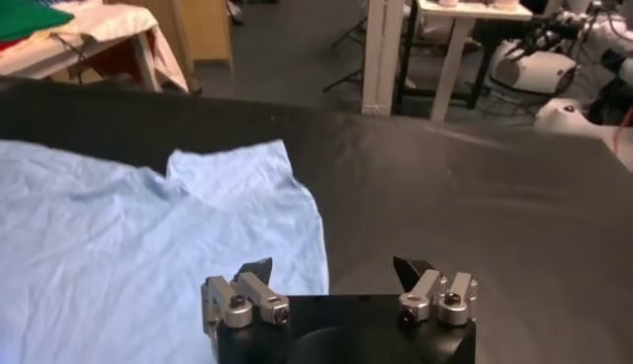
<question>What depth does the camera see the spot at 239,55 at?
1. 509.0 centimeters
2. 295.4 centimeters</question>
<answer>2.</answer>
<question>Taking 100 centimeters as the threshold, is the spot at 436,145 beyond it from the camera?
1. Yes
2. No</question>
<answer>2.</answer>
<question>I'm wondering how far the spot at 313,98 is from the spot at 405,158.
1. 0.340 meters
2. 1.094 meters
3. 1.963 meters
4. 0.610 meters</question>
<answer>3.</answer>
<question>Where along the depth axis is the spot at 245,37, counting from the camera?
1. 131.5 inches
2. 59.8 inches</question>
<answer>1.</answer>
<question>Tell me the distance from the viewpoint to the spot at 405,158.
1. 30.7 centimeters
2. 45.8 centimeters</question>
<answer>2.</answer>
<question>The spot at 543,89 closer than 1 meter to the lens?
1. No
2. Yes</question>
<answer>1.</answer>
